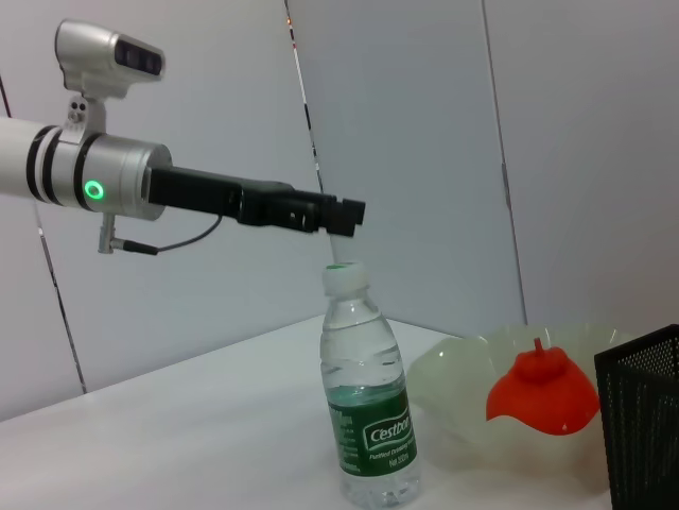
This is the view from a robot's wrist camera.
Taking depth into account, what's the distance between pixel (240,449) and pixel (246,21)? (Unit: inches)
It comes to 24.4 inches.
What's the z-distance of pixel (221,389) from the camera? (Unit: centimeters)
79.2 centimeters.
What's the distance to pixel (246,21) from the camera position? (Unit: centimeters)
Estimated at 94.2 centimeters.
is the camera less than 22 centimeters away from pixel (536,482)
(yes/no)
No
